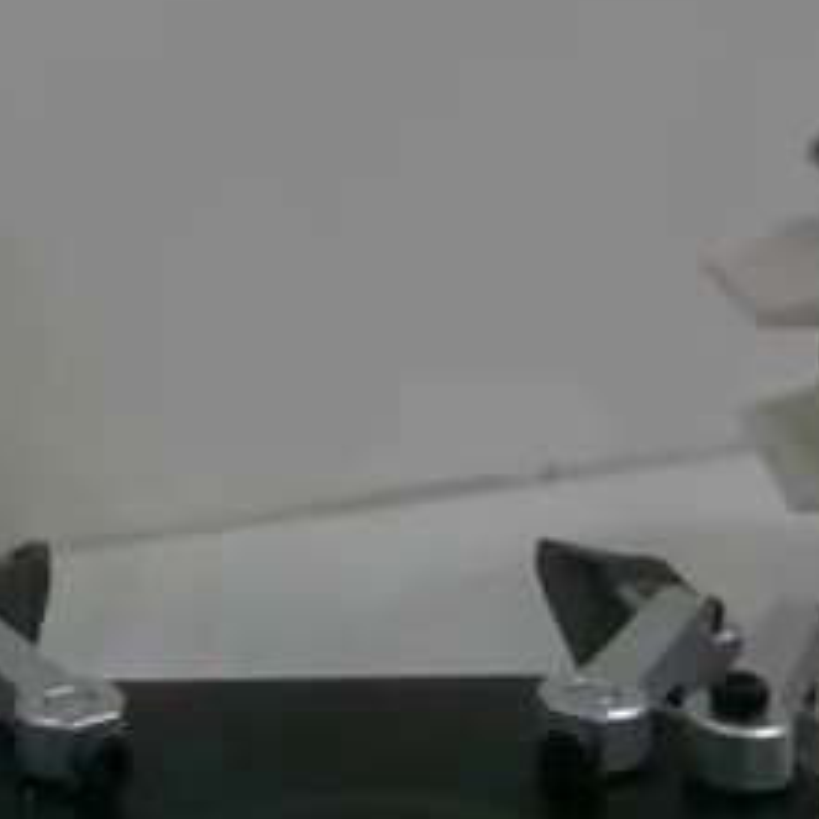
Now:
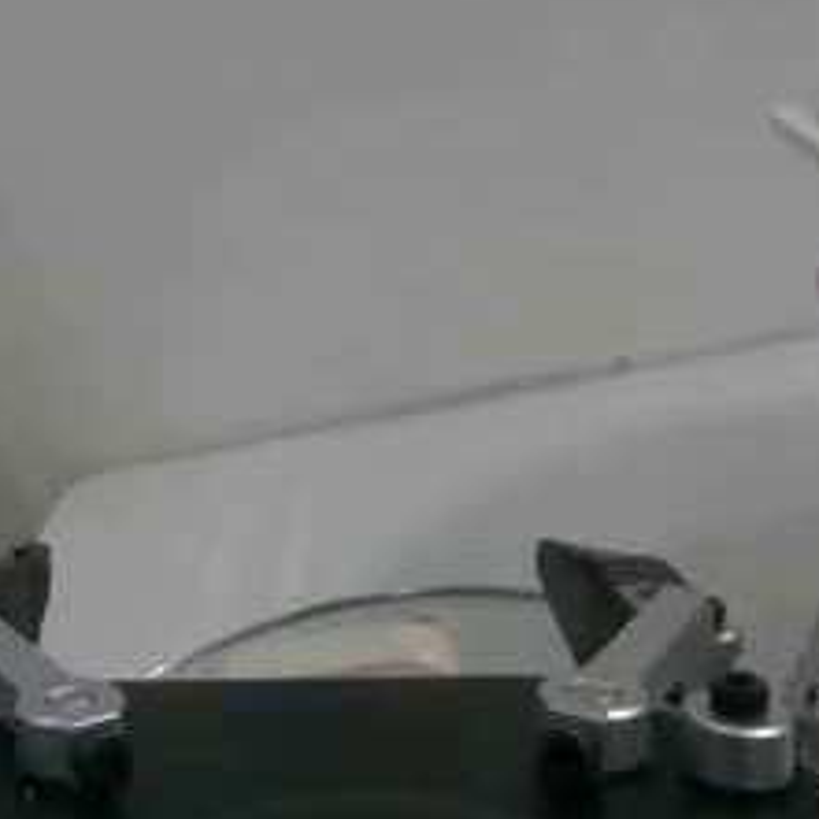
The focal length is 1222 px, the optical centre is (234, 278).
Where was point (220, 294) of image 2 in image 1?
[159, 385]
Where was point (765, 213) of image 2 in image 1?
[695, 332]
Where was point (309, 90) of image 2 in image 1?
[257, 189]
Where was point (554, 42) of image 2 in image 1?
[497, 156]
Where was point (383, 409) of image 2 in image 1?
[316, 507]
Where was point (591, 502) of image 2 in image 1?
[517, 615]
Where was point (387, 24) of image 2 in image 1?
[336, 129]
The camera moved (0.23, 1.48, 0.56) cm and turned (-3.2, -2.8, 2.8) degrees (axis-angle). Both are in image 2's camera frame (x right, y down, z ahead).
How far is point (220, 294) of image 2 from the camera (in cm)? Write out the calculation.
In image 1: (159, 385)
Lens distortion: small
Corrected for the turn = (159, 385) rotated by (3.2, 2.8, -2.8) degrees = (223, 318)
Disparity in y = 318 − 294 = 24 px
Pixels from centre = 318 − 278 = 40 px
Depth = (focal length × move down − pixels from centre × move ahead) / disparity = (1222 × 1.48 − 40 × 0.56) / 24 = (1808.56 − 22.4) / 24 = 1786.16 / 24 = 74.4 cm
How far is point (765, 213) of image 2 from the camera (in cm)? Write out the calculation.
In image 1: (695, 332)
Lens distortion: small
Corrected for the turn = (695, 332) rotated by (3.2, 2.8, -2.8) degrees = (765, 240)
Disparity in y = 240 − 213 = 27 px
Pixels from centre = 240 − 278 = -38 px
Depth = (focal length × move down − pixels from centre × move ahead) / disparity = (1222 × 1.48 − (-38) × 0.56) / 27 = (1808.56 − (-21.28)) / 27 = 1829.84 / 27 = 67.8 cm
